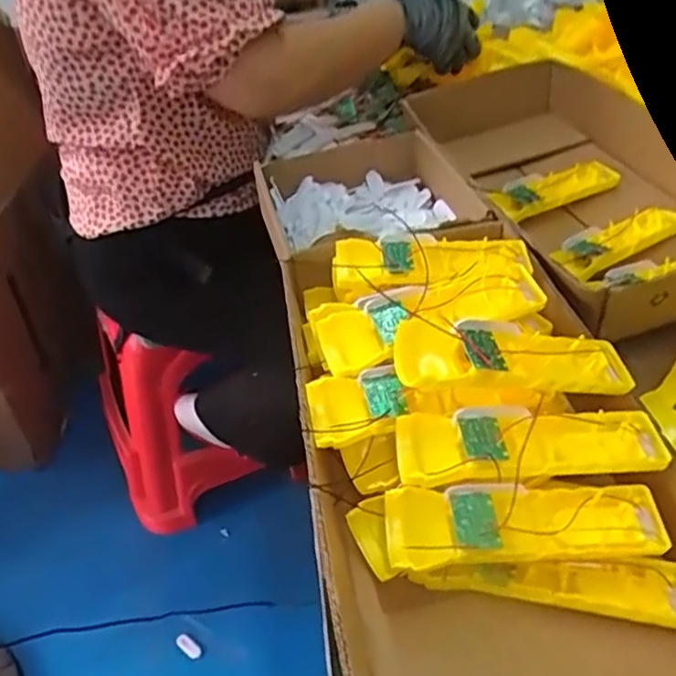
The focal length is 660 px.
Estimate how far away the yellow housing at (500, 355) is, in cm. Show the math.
Edges: (393, 357), (625, 365)
Real size ≈ 15.6 cm
Apparent size = √((625 - 393)² + (365 - 357)²) = 232 px
Depth = focal length · real size / apparent size = 660 · 15.6 / 232 = 44.4 cm
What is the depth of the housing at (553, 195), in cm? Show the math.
Edges: (498, 208), (610, 167)
Real size ≈ 12.9 cm
Apparent size = √((610 - 498)² + (208 - 167)²) = 119 px
Depth = focal length · real size / apparent size = 660 · 12.9 / 119 = 71.5 cm
